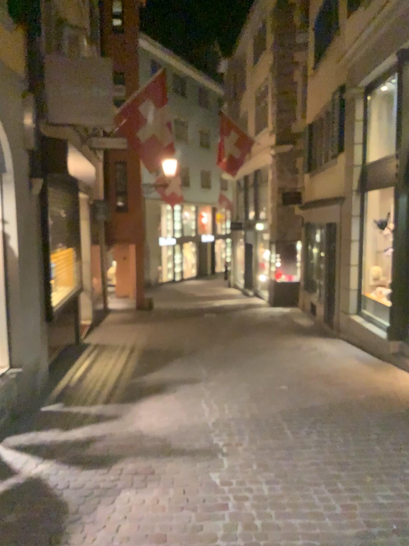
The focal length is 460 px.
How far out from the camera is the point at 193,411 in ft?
15.4

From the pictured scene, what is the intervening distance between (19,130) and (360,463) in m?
4.51

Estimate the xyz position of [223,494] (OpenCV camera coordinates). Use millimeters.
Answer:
(134, 1516, 3066)

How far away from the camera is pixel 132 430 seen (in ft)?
13.7

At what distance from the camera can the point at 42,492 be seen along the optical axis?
3.09 metres

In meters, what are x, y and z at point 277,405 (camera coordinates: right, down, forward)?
(0.78, 1.47, 4.88)

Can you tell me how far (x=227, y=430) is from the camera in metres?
4.20

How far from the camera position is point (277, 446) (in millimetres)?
3869

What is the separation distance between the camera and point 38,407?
15.5 feet

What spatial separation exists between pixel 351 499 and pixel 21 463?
7.91 ft

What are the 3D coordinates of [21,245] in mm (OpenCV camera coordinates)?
(-1910, -227, 4820)

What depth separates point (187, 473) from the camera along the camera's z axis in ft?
11.1

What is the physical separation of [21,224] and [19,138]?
899 millimetres

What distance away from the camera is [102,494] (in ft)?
10.1

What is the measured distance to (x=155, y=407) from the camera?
189 inches
